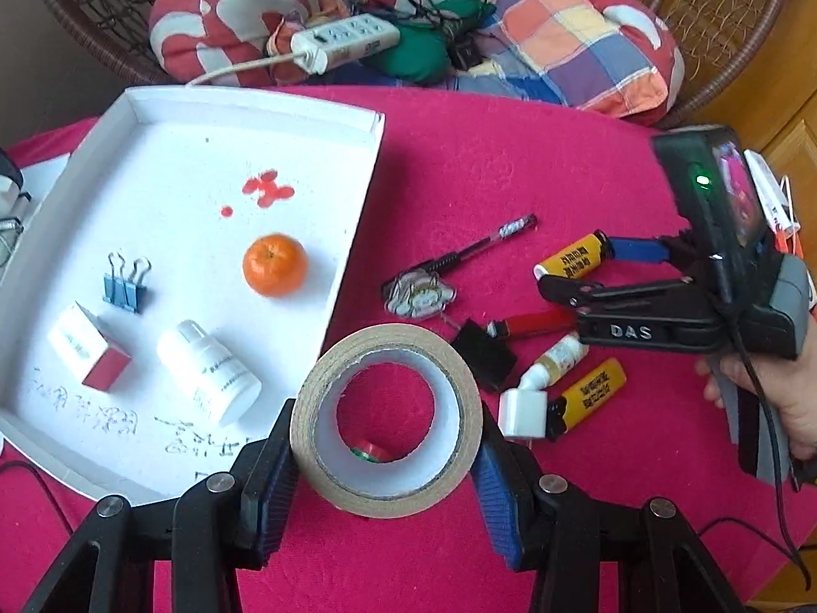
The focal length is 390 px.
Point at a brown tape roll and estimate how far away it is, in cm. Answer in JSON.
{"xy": [405, 487], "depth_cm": 9.4}
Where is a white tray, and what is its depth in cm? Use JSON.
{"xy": [146, 186], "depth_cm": 26.5}
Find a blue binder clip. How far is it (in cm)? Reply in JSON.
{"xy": [122, 291], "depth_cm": 22.1}
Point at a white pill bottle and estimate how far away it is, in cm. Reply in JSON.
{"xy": [219, 385], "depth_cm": 18.7}
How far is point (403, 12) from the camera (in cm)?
51.8
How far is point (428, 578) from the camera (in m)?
0.20
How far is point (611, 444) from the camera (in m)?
0.24
